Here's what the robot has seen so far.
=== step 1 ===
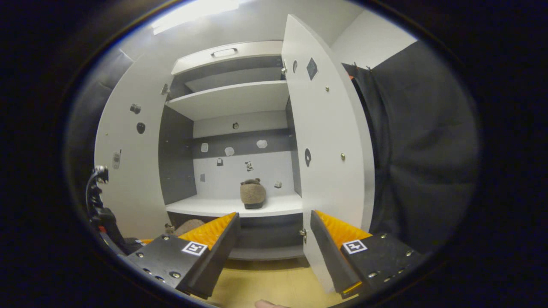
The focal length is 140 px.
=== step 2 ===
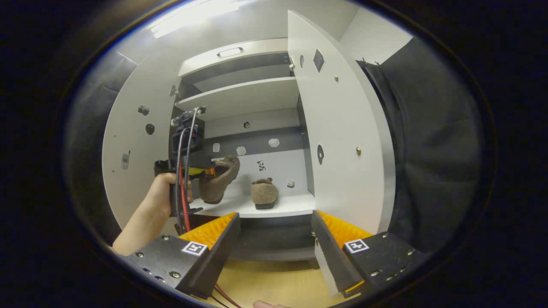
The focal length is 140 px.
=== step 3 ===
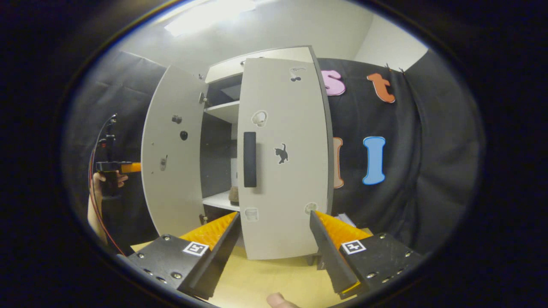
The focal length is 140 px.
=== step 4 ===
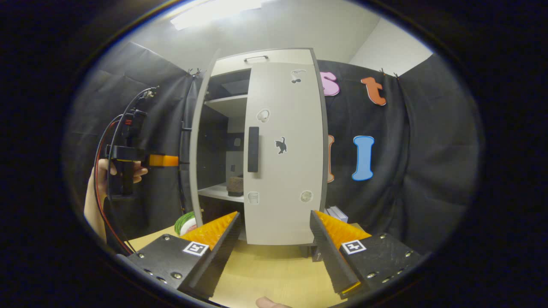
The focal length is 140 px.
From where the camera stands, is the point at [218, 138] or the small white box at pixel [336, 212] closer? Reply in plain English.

The small white box at pixel [336, 212] is nearer the lens.

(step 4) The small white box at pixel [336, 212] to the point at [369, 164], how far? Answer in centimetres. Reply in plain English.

47.3cm

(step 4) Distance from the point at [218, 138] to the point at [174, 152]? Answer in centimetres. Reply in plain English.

About 46.7cm.

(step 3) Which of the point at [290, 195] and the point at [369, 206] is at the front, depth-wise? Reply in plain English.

Looks like the point at [290, 195].

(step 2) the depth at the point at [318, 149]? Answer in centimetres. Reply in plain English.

Looks like 27.4cm.

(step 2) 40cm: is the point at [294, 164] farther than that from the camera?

yes

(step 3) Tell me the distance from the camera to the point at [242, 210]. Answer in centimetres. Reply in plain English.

The depth is 31.9cm.

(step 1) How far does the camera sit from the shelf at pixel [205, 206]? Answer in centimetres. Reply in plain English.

Maybe 42.2cm.

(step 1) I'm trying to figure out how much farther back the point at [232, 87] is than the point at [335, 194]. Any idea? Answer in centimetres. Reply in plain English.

Around 25.1cm deeper.

